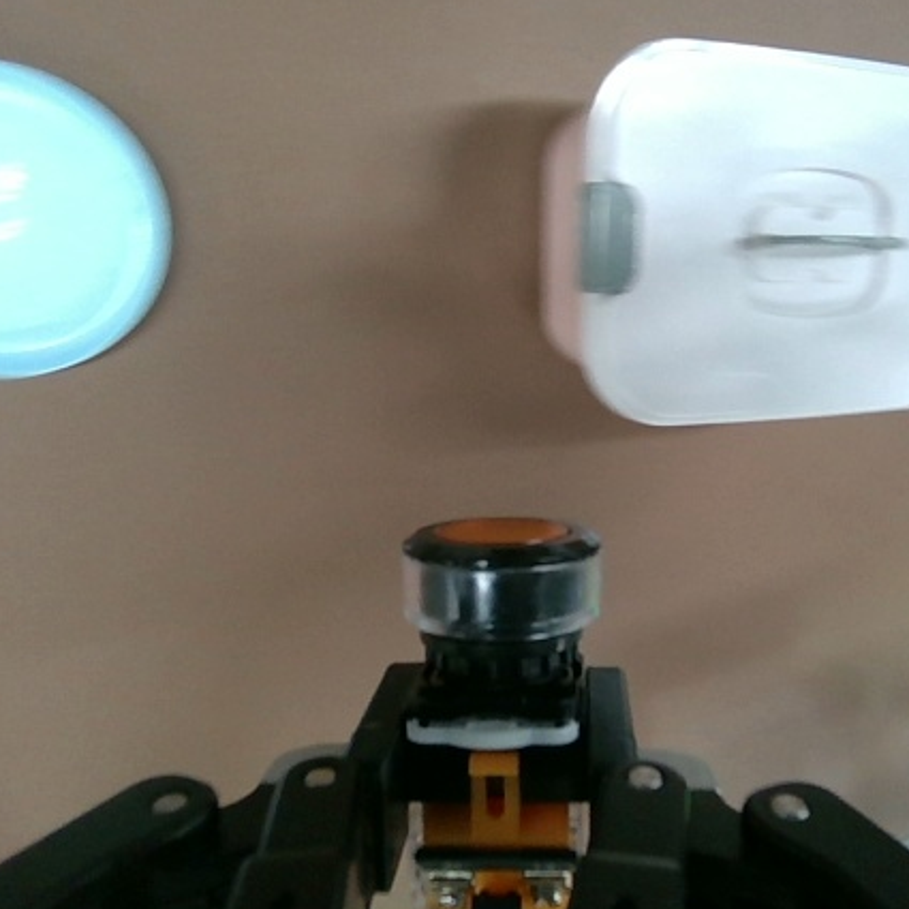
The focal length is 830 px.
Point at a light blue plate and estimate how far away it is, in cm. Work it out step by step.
Position in the image: (18, 221)
Endpoints: (17, 65), (17, 377)
Span in pixels = 377 - 65 = 312 px
Actual span ≈ 18.7 cm
Depth = focal length * actual span / span in pixels = 830 * 18.7 / 312 = 49.7 cm
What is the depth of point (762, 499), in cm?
77.8
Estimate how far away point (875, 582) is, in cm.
85.9
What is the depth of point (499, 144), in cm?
61.5
